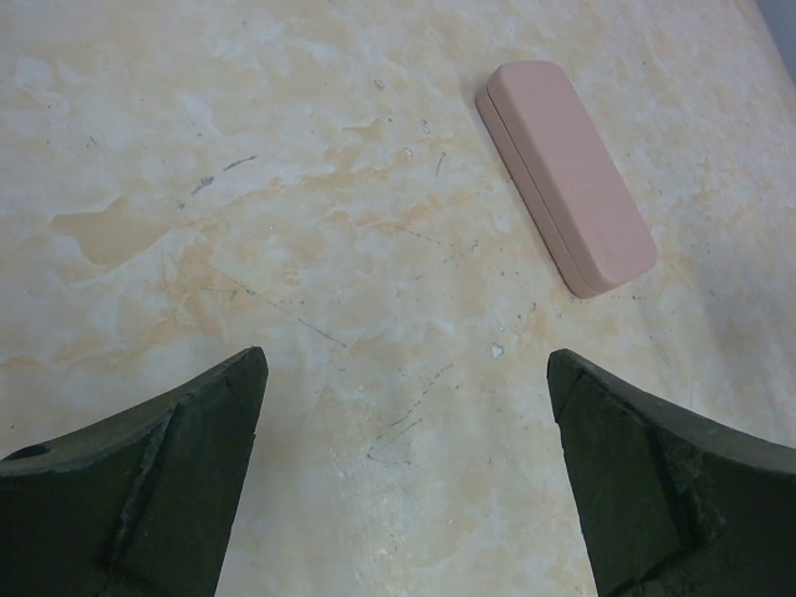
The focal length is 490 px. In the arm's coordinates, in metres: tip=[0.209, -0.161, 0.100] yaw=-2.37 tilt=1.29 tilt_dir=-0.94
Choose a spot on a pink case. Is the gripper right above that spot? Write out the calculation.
Pink case: at (595, 233)
Spot straight below the gripper: (323, 407)
Error right in the picture ≈ 0.158 m
Error up in the picture ≈ 0.113 m
Picture right, in the arm's axes = (cos(yaw), sin(yaw)) = (cos(-2.37), sin(-2.37)) = (-0.717, -0.697)
Picture up, in the arm's axes = (-sin(yaw), cos(yaw)) = (0.697, -0.717)
Move = error right · picture right + error up · picture up = 0.158 · (-0.717, -0.697) + 0.113 · (0.697, -0.717) = (-0.035, -0.191) m
Goal = tip + move = (0.209, -0.161) + (-0.035, -0.191) = (0.174, -0.352) m
Distance to move = √((-0.035)² + (-0.191)²) = 0.194 m
Lined up (within 0.02 m)? 0.194 ≥ 0.02, so no
